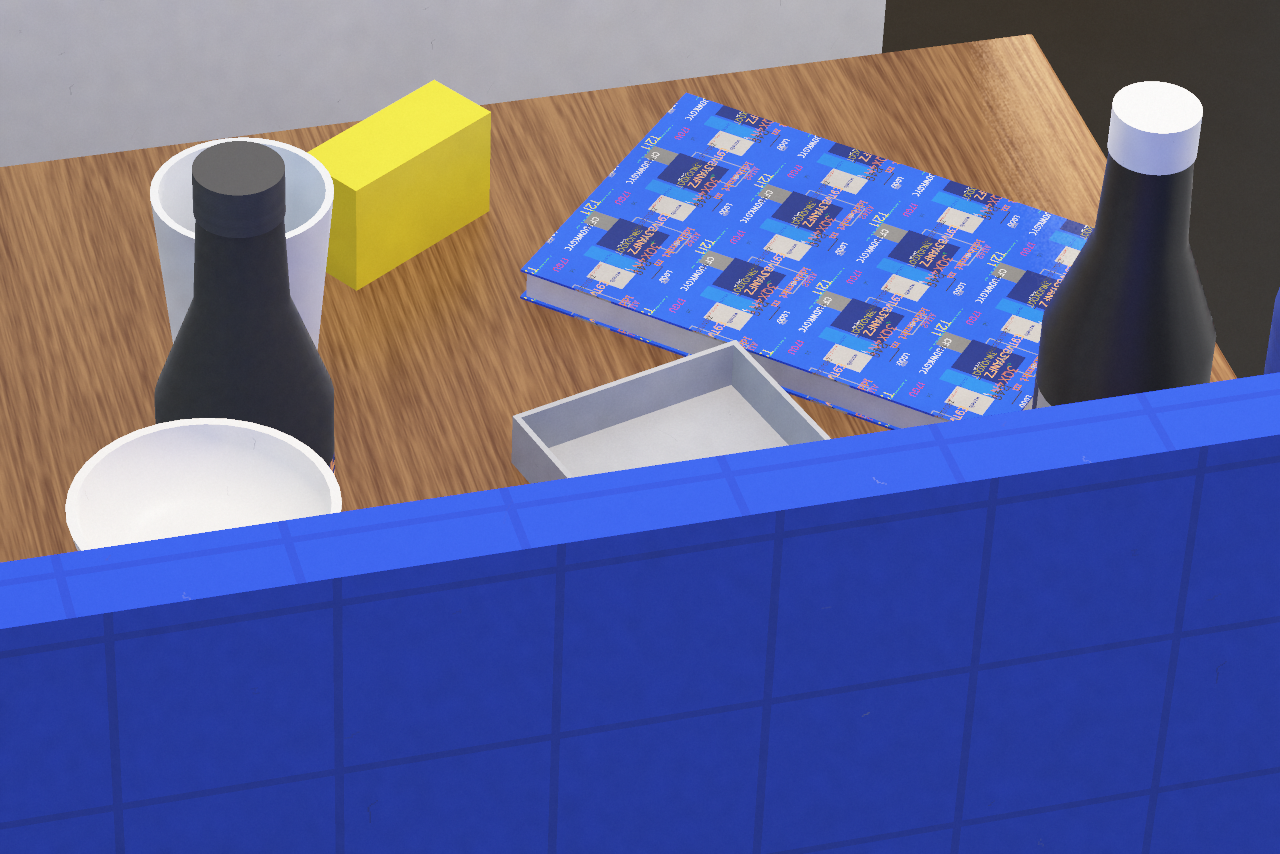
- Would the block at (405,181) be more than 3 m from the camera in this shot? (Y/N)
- N
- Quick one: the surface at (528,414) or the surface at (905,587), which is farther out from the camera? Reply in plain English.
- I think the surface at (528,414).
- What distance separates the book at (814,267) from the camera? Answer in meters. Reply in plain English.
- Around 1.8 m.
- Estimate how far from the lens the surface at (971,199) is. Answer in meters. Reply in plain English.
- 1.8 m from the camera.
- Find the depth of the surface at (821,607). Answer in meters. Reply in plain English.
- Roughly 1.0 m from the viewpoint.
